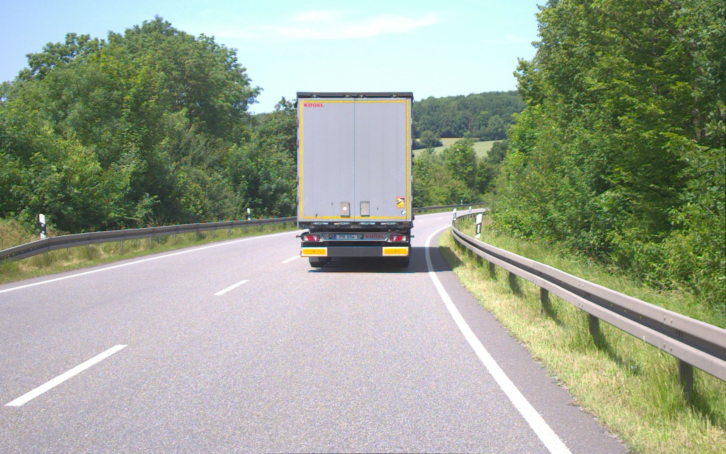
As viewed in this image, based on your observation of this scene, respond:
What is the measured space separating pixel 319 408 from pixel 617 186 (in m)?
24.1

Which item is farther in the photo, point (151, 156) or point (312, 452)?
point (151, 156)

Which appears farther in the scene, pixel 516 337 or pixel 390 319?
pixel 390 319

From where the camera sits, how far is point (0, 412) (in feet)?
31.1

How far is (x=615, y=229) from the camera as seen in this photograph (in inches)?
1218

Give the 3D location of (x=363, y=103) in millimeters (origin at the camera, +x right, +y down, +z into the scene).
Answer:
(58, -2522, 27547)

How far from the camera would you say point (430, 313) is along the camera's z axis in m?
18.0

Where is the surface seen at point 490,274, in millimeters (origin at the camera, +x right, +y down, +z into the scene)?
(2544, 1022, 25402)

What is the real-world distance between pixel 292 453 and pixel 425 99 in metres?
20.1

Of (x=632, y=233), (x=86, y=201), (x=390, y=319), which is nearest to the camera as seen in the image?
(x=390, y=319)

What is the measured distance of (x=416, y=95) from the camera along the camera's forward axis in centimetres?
2750

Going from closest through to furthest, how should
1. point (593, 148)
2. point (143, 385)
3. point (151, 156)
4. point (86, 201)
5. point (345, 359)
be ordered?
point (143, 385) → point (345, 359) → point (593, 148) → point (86, 201) → point (151, 156)

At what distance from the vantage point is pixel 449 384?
432 inches

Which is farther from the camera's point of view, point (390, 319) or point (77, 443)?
point (390, 319)

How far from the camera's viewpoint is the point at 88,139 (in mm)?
48973

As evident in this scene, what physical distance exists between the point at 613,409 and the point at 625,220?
841 inches

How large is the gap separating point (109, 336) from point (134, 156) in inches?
1576

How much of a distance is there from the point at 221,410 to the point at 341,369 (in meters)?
2.62

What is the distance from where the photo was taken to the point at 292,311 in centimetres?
1831

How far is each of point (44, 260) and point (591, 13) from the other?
13549 millimetres

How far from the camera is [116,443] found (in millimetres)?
8233

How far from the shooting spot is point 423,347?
13.8 m

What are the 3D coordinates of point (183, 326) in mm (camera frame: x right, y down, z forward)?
(-2185, 1276, 16032)
